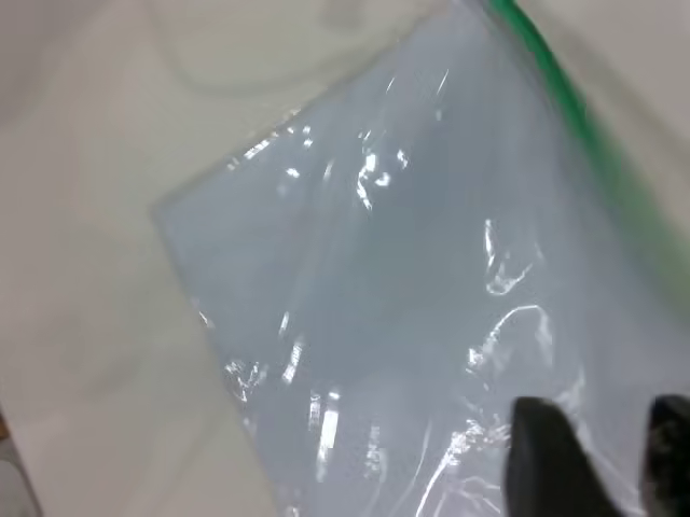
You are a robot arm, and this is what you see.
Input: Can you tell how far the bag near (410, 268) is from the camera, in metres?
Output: 0.336 m
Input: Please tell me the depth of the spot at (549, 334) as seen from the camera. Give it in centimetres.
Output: 30.5 cm
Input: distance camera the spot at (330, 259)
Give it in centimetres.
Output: 35.3 cm
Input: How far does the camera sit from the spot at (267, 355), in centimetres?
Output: 35.3 cm
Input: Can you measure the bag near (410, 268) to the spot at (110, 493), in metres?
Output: 0.209 m
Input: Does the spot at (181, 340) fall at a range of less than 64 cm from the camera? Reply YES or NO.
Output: YES
